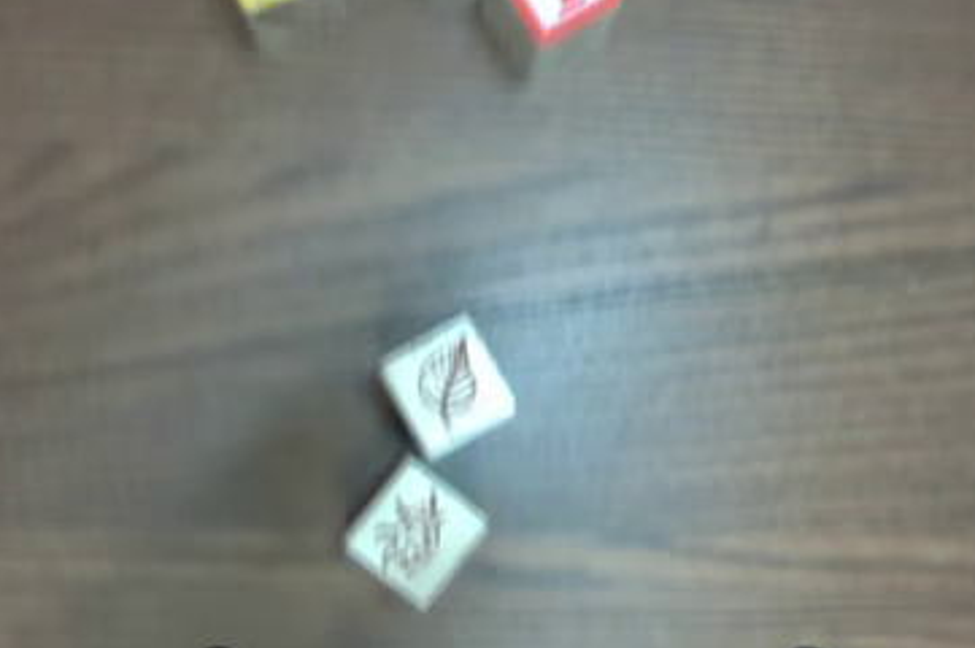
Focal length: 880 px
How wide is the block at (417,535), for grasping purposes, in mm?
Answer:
30
